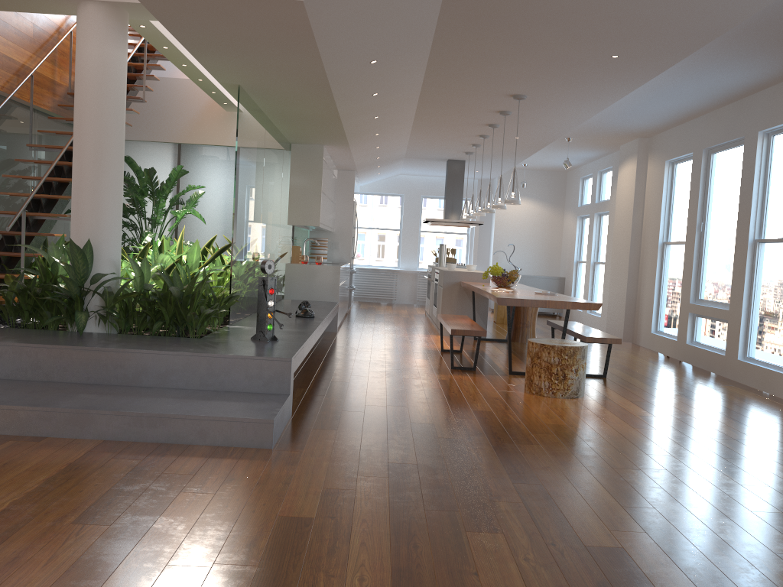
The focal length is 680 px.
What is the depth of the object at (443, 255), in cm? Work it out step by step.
Opposite edges: (442, 243), (442, 267)
Actual span ≈ 37.1 cm
Span in pixels = 267 − 243 = 24 px
Depth = focal length × actual span ÷ span in pixels = 680 × 37.1 ÷ 24 = 1051.2 cm
